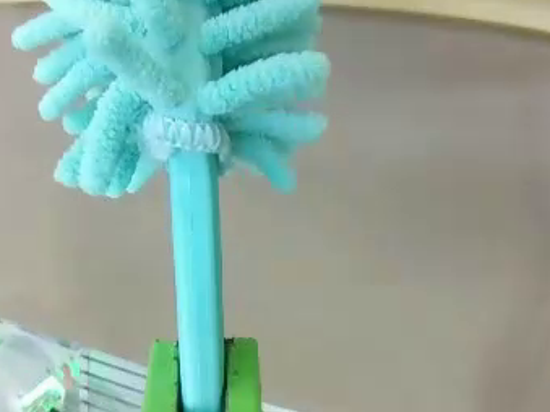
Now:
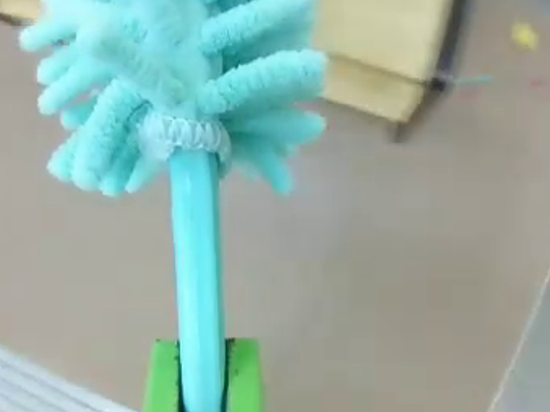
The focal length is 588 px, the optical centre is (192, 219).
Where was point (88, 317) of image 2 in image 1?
[314, 344]
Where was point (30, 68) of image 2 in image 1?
hidden
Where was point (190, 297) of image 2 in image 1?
moved
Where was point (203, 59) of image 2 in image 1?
moved
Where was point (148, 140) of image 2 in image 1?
moved
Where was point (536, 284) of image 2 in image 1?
out of view
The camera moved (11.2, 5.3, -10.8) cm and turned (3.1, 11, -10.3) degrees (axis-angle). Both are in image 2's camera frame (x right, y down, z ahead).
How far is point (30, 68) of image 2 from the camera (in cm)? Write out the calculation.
In image 1: hidden, so can't triangulate
Depth ≈ 70.3 cm
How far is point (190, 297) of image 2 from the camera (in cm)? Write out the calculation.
In image 1: it moved, so can't triangulate
Depth ≈ 12.0 cm
